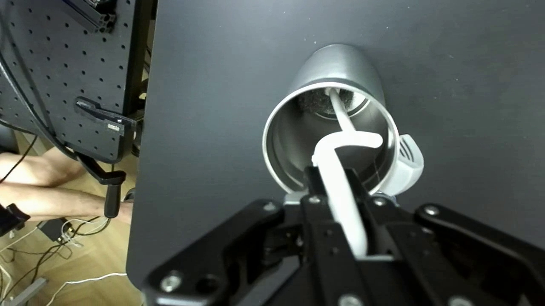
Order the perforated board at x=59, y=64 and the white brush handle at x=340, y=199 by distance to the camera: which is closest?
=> the white brush handle
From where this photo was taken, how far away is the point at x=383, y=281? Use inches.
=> 3.4 inches
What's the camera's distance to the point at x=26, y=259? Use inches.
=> 76.1 inches
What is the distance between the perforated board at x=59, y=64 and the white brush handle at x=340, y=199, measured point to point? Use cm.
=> 51.3 centimetres
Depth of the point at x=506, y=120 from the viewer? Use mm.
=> 381 millimetres
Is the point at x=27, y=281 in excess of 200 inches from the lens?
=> no
